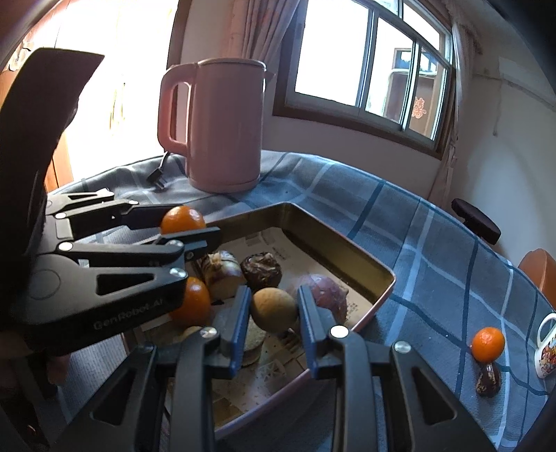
1. Measure how far pixel 147,318 and pixel 269,392 are from each other.
A) 145 millimetres B) 97 millimetres
B)
2. depth from camera for pixel 385,183
A) 542 millimetres B) 331 millimetres C) 888 millimetres D) 1454 millimetres
B)
3. Determine whether pixel 269,392 or pixel 147,318 is closer to the camera.
A) pixel 147,318 B) pixel 269,392
A)
4. Which is the far one, pixel 111,300 or pixel 297,238?
A) pixel 111,300 B) pixel 297,238
B)
5. I want to know how far pixel 206,251 is from the camera.
A) 132 millimetres B) 81 millimetres
A)
6. Pixel 385,183 and pixel 111,300: distance?
A) 395 millimetres B) 1691 millimetres C) 818 millimetres
A)
7. From pixel 388,271, how far is pixel 206,251?
A) 96 millimetres B) 149 millimetres
B)
8. What's the depth to pixel 388,271?
A) 286 millimetres B) 165 millimetres
B)
